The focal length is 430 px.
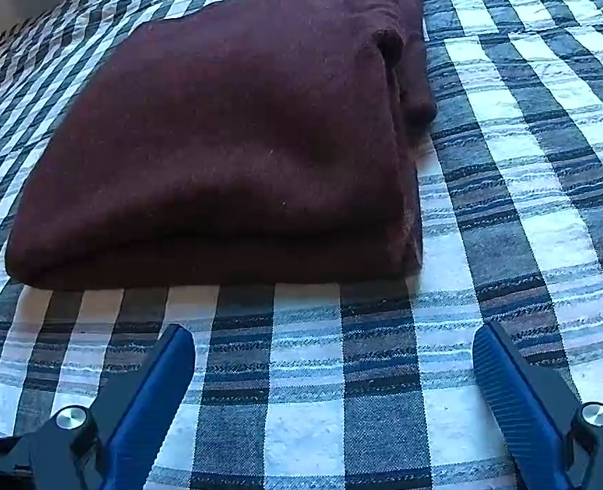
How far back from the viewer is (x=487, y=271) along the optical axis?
12.7cm

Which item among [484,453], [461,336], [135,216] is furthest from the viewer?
[135,216]

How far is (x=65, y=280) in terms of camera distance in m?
0.17

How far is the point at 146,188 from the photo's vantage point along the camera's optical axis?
0.15m

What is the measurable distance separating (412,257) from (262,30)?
0.13 metres

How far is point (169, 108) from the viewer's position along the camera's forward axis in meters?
0.17

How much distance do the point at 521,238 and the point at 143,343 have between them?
0.14 metres

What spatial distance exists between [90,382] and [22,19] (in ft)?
3.48

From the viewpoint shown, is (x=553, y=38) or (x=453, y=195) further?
(x=553, y=38)

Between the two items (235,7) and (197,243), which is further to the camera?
(235,7)

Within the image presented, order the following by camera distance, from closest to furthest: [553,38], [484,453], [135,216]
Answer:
[484,453] < [135,216] < [553,38]

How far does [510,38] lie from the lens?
0.670ft

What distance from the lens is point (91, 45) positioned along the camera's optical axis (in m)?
0.41

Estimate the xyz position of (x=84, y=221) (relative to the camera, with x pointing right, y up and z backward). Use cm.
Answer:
(-8.7, 0.8, -15.4)

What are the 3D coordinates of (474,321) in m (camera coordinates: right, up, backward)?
(0.051, -0.024, -0.119)

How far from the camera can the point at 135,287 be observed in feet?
0.54

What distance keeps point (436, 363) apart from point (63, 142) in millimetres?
194

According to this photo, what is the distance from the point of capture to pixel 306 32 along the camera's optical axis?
17.0 centimetres

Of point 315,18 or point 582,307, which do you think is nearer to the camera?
point 582,307

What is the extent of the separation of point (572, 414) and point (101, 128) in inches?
8.17

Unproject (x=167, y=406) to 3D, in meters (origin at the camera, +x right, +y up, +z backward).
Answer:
(-0.033, -0.039, -0.094)

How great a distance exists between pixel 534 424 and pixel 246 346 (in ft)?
0.30

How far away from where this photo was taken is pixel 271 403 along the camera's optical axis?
12.1cm
